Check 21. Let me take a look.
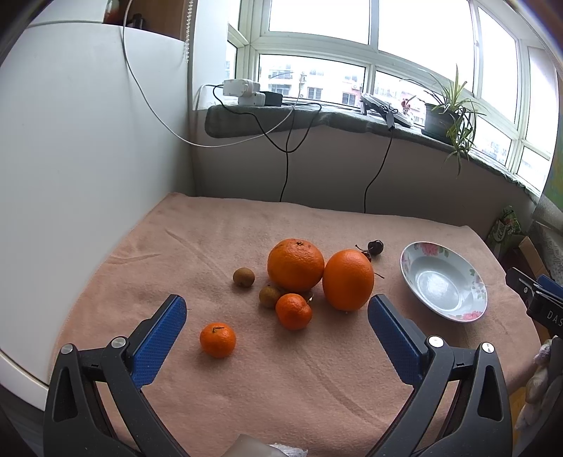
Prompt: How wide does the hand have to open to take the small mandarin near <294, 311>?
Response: Maybe 36 millimeters.

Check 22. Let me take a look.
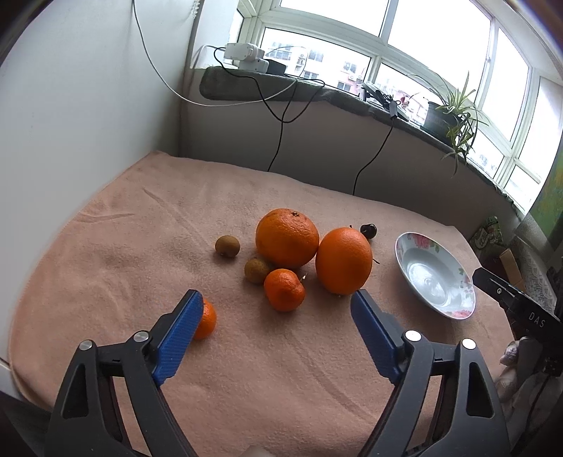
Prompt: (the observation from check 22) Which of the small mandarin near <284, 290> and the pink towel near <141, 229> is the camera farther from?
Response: It's the pink towel.

